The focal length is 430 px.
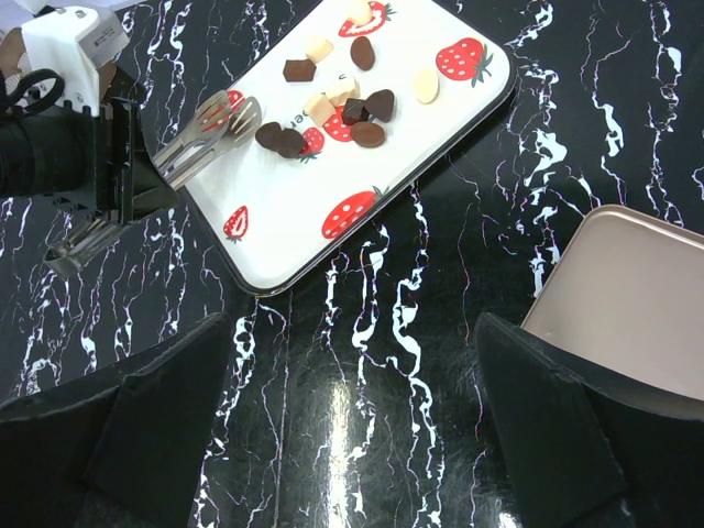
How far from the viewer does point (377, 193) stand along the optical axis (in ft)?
1.416

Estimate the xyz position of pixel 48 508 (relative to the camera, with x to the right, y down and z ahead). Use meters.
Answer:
(-0.047, 0.037, 0.065)

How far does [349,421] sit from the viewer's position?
386 millimetres

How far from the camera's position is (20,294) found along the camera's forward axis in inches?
22.65

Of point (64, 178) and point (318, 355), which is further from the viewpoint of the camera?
point (318, 355)

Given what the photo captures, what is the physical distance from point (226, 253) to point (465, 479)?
31.8 centimetres

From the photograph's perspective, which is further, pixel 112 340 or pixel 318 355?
pixel 112 340

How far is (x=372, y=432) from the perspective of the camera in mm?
377

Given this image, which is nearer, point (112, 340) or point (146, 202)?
point (146, 202)

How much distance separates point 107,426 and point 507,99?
43.6 centimetres

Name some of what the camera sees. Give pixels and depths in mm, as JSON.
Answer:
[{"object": "flat tan lid", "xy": [627, 297], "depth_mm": 337}, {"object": "tray", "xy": [287, 220], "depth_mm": 460}]

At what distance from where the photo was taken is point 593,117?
385 millimetres

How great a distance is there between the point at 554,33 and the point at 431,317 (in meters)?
0.305

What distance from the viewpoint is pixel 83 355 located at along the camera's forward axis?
510mm

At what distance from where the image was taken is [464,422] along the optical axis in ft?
1.164

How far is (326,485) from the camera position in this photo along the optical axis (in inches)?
14.90

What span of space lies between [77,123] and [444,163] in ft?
1.025

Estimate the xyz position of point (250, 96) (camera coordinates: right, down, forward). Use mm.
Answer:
(-128, -208, 517)
